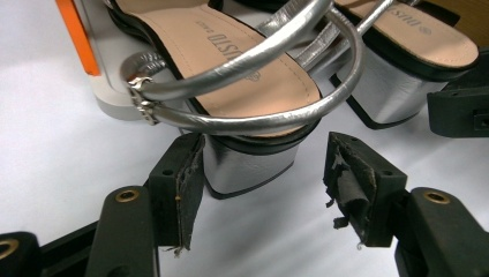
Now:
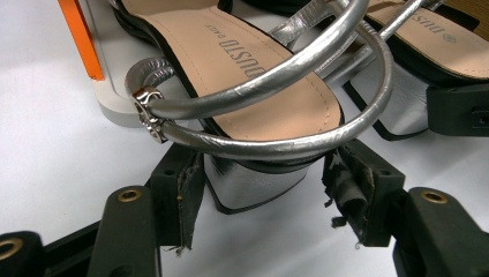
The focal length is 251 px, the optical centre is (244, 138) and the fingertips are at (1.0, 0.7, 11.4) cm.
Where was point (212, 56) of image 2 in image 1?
[201, 49]
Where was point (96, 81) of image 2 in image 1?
[92, 76]
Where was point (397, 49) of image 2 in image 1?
[377, 41]
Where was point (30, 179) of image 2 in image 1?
[30, 173]
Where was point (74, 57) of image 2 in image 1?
[71, 54]
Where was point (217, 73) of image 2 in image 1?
[205, 64]
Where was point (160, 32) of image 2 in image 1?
[153, 29]
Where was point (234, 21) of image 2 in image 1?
[223, 17]
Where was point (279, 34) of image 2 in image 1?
[265, 28]
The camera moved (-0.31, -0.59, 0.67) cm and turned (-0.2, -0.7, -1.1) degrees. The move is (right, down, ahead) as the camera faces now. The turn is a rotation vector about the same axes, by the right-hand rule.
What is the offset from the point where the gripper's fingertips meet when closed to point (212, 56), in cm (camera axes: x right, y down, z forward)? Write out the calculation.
Match in image 1: (201, 49)
Lens distortion: small
Corrected for the turn = (201, 49) rotated by (0.2, 0.7, 1.1) degrees = (206, 47)
Disparity in y = 47 − 56 = -9 px, too small to triangulate
Estimated depth ≈ 9.0 cm
Right of the camera = (x − centre x) × depth / focal length = (212 − 244) × 9.0 / 251 = -1.1 cm
Down from the camera = (y − centre y) × depth / focal length = (56 − 138) × 9.0 / 251 = -2.9 cm
From the fingertips = (right, down, depth) − fingertips = (-1.1, -2.9, 9.0) − (1.0, 0.7, 11.4) = (-2.1, -3.6, -2.4) cm
Between the fingers? no
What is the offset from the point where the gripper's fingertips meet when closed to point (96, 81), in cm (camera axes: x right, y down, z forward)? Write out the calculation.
Match in image 1: (92, 76)
Lens distortion: small
Corrected for the turn = (92, 76) rotated by (0.2, 0.7, 1.1) degrees = (97, 73)
Disparity in y = 73 − 81 = -8 px, too small to triangulate
Estimated depth ≈ 13.4 cm
Right of the camera = (x − centre x) × depth / focal length = (96 − 244) × 13.4 / 251 = -7.9 cm
Down from the camera = (y − centre y) × depth / focal length = (81 − 138) × 13.4 / 251 = -3.0 cm
From the fingertips = (right, down, depth) − fingertips = (-7.9, -3.0, 13.4) − (1.0, 0.7, 11.4) = (-8.9, -3.7, 2.0) cm
Between the fingers? no
